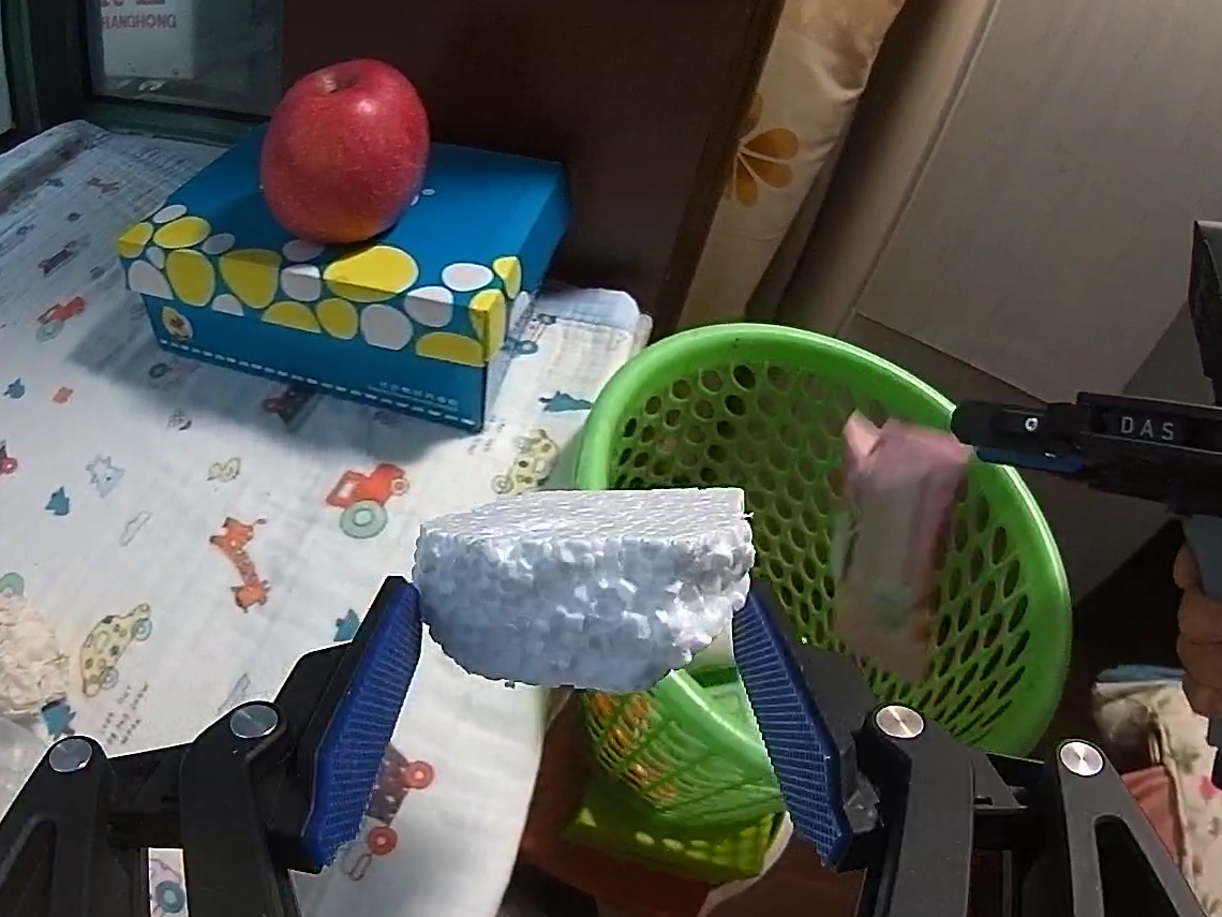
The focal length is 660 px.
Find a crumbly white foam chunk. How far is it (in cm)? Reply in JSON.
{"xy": [587, 589], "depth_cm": 9.9}
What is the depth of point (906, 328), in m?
0.643
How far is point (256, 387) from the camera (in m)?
0.341
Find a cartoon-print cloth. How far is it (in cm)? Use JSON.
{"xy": [231, 535], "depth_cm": 27.6}
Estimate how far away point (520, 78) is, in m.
0.355
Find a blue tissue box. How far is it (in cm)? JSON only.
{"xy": [403, 322], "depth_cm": 28.6}
